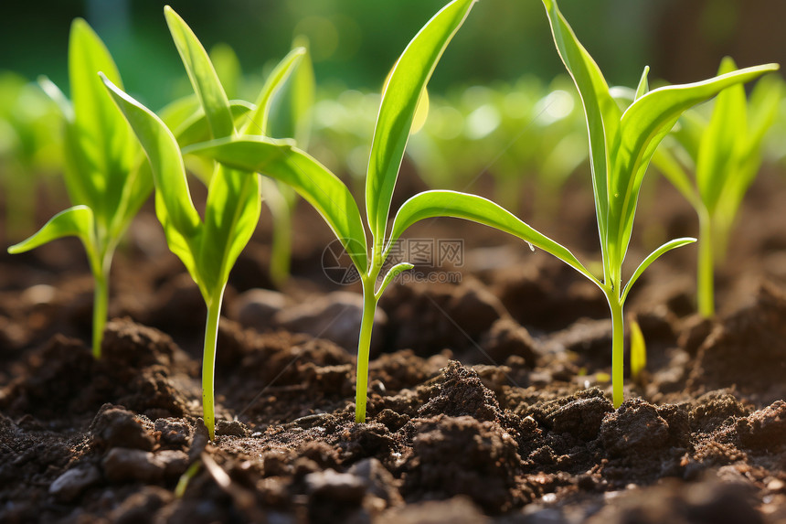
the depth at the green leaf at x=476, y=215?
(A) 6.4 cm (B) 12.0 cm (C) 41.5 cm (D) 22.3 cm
(D)
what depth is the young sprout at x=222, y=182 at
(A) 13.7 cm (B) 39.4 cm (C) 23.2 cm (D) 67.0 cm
(C)
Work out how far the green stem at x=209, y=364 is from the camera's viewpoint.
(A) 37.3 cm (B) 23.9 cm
(B)
